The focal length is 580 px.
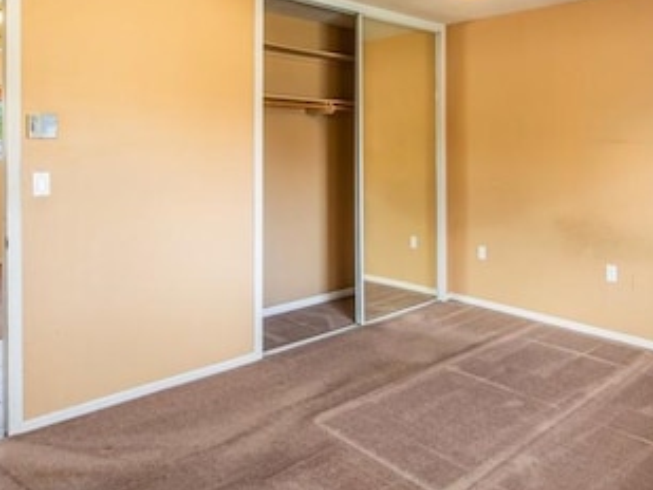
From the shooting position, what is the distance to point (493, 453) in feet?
8.92

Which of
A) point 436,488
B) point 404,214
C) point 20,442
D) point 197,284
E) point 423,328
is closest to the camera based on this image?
point 436,488

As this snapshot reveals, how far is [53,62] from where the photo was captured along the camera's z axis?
3.00 metres

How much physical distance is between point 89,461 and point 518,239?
3352mm

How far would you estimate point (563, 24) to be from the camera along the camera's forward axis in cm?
407

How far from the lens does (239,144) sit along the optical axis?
3759 millimetres

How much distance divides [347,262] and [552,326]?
199cm

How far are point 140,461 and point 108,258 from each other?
3.57ft

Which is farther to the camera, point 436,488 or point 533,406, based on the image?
point 533,406

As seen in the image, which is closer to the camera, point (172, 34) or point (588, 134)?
point (172, 34)

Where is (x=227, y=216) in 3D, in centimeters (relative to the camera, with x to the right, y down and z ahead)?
(-61, -20, 378)

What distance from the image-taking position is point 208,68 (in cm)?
354

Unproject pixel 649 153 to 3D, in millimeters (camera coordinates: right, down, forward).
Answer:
(2238, -634, 3701)

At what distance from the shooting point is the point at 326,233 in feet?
17.7

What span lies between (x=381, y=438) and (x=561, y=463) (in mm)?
837

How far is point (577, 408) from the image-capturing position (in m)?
3.09

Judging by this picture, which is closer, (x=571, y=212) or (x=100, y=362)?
(x=100, y=362)

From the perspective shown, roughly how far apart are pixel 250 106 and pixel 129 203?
98 centimetres

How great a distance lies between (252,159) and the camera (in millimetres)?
3823

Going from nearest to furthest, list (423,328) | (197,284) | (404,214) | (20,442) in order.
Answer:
(20,442) < (197,284) < (423,328) < (404,214)

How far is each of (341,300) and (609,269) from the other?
237 cm

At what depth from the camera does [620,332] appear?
405 cm

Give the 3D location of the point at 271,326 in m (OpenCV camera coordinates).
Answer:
(-0.40, 0.61, 4.69)
